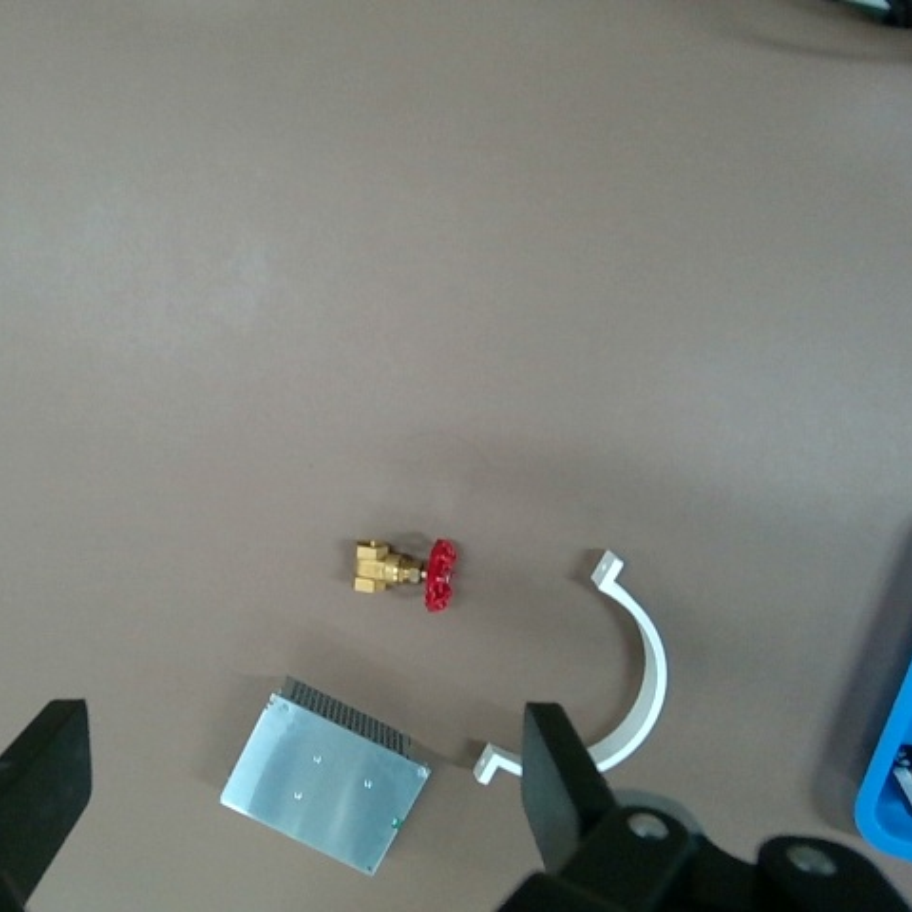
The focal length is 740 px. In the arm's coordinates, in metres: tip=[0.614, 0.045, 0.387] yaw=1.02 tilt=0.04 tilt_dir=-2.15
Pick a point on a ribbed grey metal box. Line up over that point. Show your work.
Ribbed grey metal box: pixel (323, 798)
Spot straight below the gripper: (361, 501)
Offset right in the image ~ -0.032 m
Offset up in the image ~ -0.218 m
Image right, in the arm's axes = (cos(yaw), sin(yaw)) = (cos(1.02), sin(1.02)) = (0.523, 0.852)
Image up, in the arm's axes = (-sin(yaw), cos(yaw)) = (-0.852, 0.523)
Move = offset right * image right + offset up * image up = -0.032 * (0.523, 0.852) + (-0.218) * (-0.852, 0.523) = (0.169, -0.141) m
Target = tip + move = (0.614, 0.045) + (0.169, -0.141) = (0.783, -0.096) m
Distance to move = sqrt(0.169**2 + (-0.141)**2) = 0.220 m
Lined up before moving (within 0.02 m)? 0.220 >= 0.02, so no
